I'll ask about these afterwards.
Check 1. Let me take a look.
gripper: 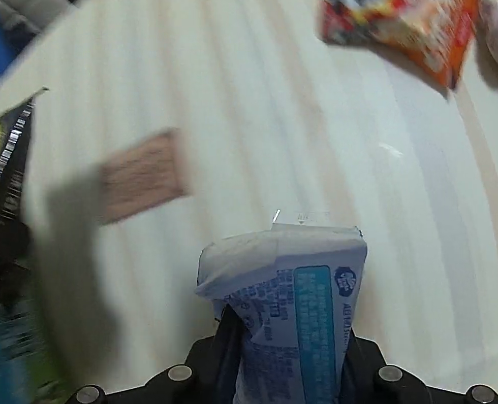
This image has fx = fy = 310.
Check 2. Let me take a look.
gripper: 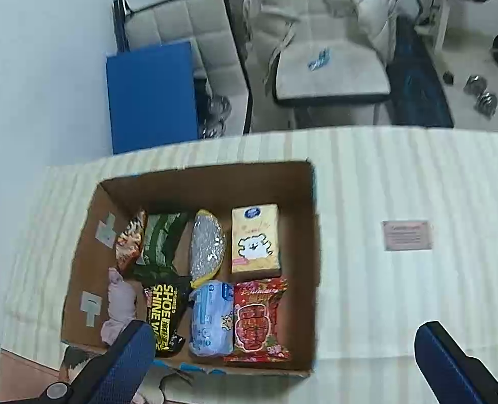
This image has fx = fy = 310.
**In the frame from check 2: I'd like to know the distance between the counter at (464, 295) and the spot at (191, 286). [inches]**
15.3 inches

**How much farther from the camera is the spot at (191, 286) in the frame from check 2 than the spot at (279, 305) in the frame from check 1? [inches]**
13.1 inches

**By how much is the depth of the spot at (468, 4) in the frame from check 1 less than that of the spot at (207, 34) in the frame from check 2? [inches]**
32.0 inches

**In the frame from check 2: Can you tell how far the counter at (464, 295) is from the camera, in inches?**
13.8 inches

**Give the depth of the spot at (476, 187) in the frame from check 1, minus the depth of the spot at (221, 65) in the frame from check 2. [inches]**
-34.3 inches

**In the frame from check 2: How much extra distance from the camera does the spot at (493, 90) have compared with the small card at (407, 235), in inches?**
38.2 inches

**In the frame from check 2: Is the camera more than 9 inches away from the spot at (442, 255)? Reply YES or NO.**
YES

